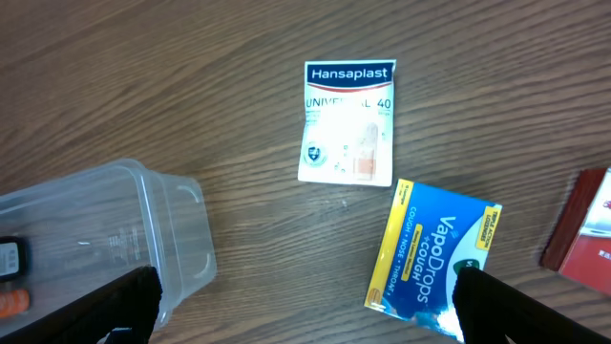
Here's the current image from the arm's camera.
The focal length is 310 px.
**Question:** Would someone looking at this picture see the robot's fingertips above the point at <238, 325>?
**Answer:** yes

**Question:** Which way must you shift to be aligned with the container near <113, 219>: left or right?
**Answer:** left

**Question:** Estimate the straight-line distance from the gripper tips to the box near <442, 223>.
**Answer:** about 18.8 centimeters

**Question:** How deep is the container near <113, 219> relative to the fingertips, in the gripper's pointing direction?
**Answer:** about 22.5 centimeters

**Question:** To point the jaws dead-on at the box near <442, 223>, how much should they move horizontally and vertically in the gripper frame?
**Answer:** right 11.1 centimeters, down 6.9 centimeters

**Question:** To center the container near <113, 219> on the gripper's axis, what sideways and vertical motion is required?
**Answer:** left 22.0 centimeters, down 12.6 centimeters

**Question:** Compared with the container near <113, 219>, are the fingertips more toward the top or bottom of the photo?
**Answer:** bottom

